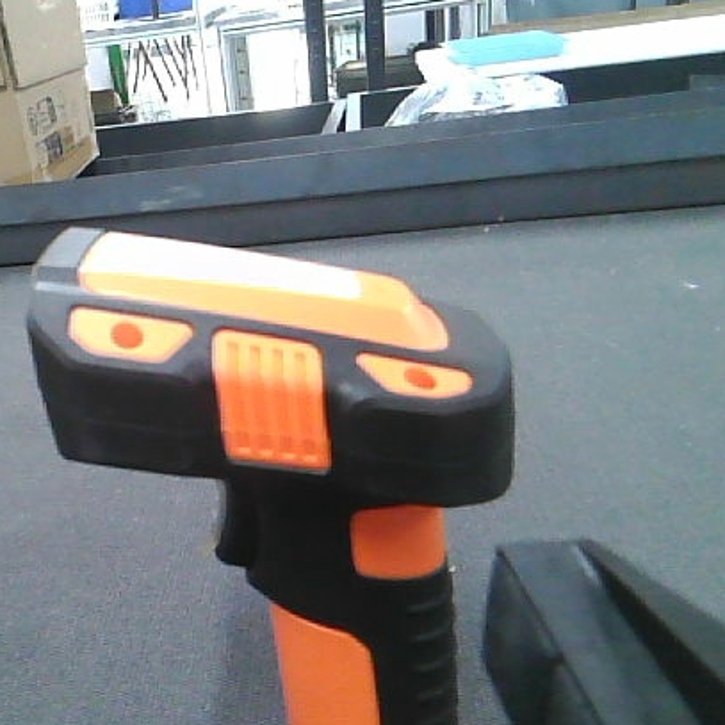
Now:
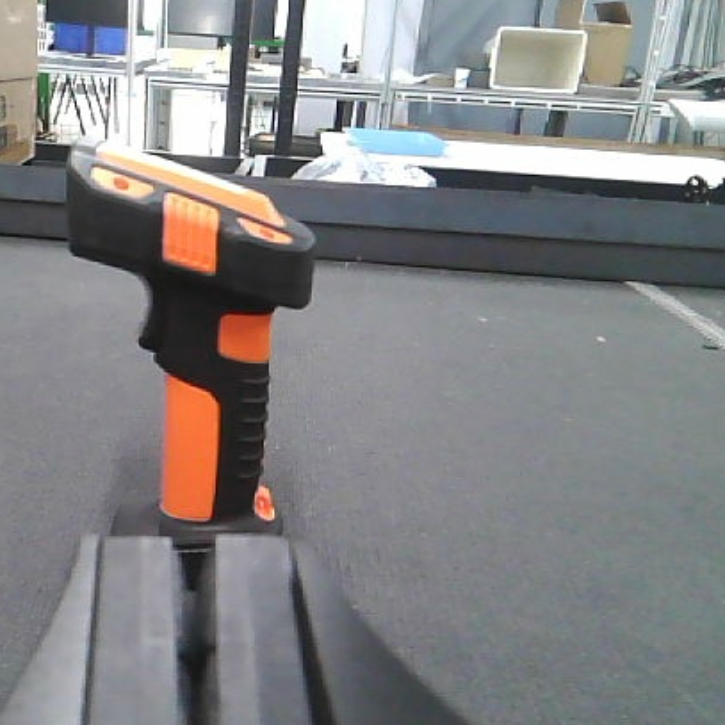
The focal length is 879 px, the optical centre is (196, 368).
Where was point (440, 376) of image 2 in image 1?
[661, 395]
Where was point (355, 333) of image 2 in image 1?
[521, 339]
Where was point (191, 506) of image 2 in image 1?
out of view
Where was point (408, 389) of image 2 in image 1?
[621, 426]
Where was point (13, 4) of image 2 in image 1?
out of view
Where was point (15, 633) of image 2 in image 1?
out of view
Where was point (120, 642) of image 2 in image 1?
out of view
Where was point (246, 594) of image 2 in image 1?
out of view
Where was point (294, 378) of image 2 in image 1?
hidden
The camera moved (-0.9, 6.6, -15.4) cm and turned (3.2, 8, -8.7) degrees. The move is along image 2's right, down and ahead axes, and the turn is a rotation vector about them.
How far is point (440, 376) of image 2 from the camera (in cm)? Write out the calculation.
Same point in image 1: (661, 395)
Lens distortion: small
Without the rotation = (661, 395) rotated by (-3.2, -8, 8.7) degrees = (504, 498)
Disparity in y = 498 − 376 = 122 px
Pixels from centre = 498 − 368 = 130 px
Depth = (focal length × move down − pixels from centre × move ahead) ÷ disparity = (879 × 6.6 − 130 × (-15.4)) ÷ 122 = (5801.4 − (-2002)) ÷ 122 = 7803.4 ÷ 122 = 64.0 cm
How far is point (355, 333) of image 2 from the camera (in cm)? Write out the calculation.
Same point in image 1: (521, 339)
Lens distortion: small
Without the rotation = (521, 339) rotated by (-3.2, -8, 8.7) degrees = (385, 427)
Disparity in y = 427 − 333 = 94 px
Pixels from centre = 427 − 368 = 59 px
Depth = (focal length × move down − pixels from centre × move ahead) ÷ disparity = (879 × 6.6 − 59 × (-15.4)) ÷ 94 = (5801.4 − (-908.6)) ÷ 94 = 6710 ÷ 94 = 71.4 cm
